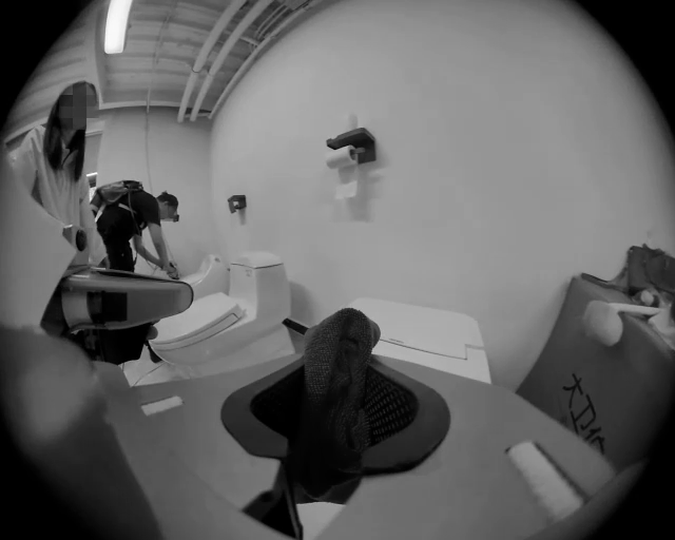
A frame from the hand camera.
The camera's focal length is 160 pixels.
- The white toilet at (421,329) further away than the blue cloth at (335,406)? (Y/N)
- Y
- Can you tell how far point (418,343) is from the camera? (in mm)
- Approx. 342 mm
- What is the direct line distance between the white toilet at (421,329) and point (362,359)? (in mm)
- Approx. 382 mm
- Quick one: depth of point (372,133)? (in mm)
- Approx. 514 mm
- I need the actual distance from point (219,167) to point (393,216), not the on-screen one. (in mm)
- Approx. 2058 mm
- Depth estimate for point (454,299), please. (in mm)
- Approx. 509 mm
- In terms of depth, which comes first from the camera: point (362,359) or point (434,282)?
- Point (362,359)
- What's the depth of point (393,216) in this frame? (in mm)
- Approx. 574 mm
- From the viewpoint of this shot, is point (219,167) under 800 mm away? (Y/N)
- N
